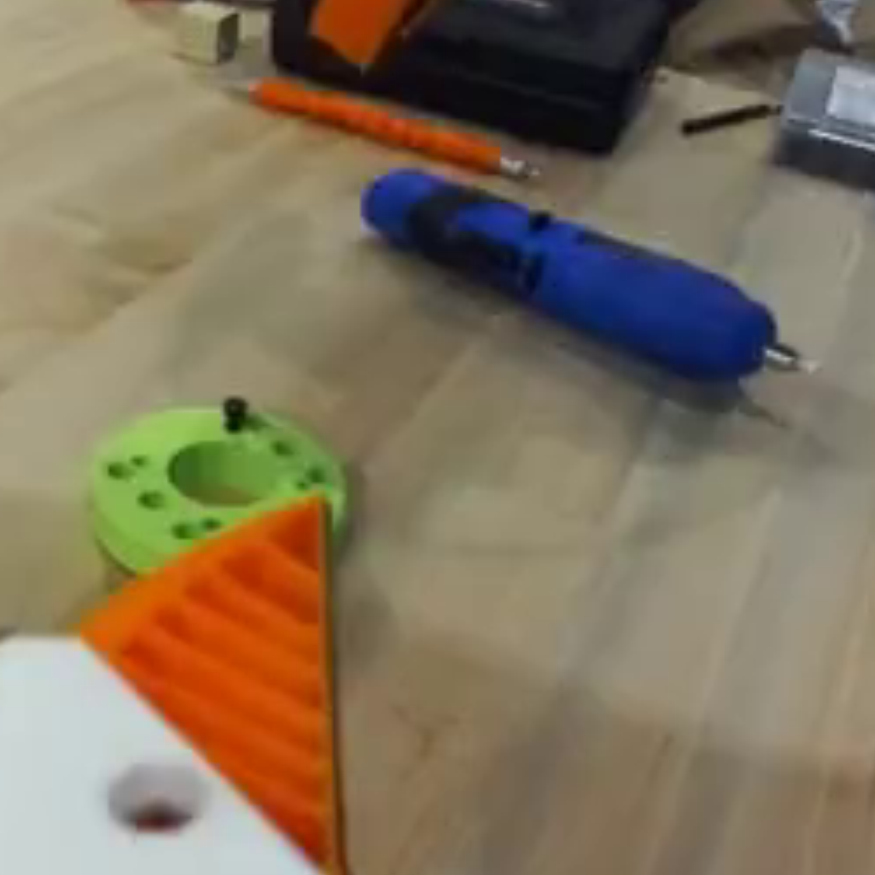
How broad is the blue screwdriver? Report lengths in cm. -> 4.1
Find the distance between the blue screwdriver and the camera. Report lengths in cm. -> 56.2
